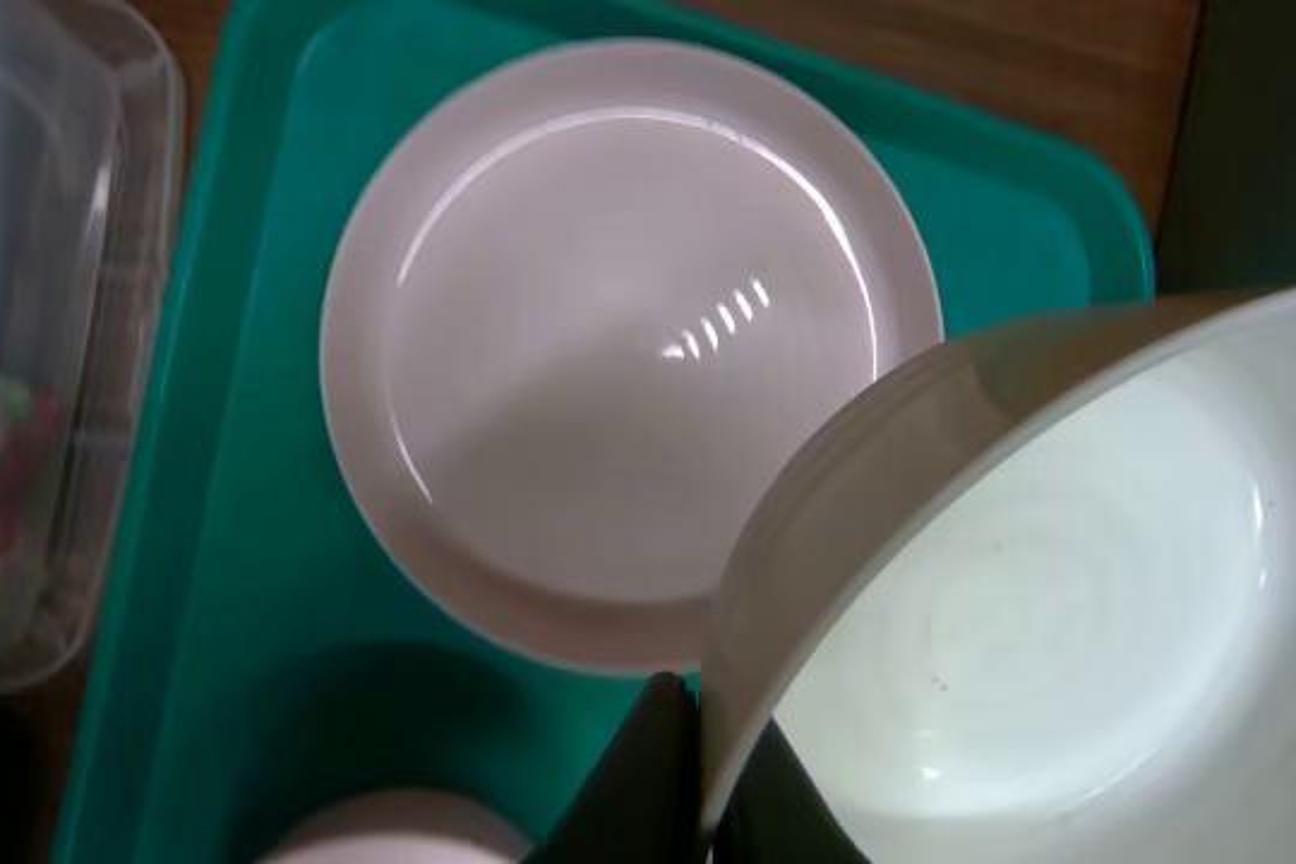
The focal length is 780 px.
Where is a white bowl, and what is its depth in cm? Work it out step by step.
Position in the image: (630, 284)
Edges: (415, 579), (786, 84)
Size in the image = sqrt((786 - 415)**2 + (579 - 84)**2) = 619 px
True size ~ 18.0 cm
Distance from the camera = focal length * true size / size in the image = 780 * 18.0 / 619 = 22.7 cm
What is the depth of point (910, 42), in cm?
26.1
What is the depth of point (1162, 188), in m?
0.287
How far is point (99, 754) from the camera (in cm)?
21.3
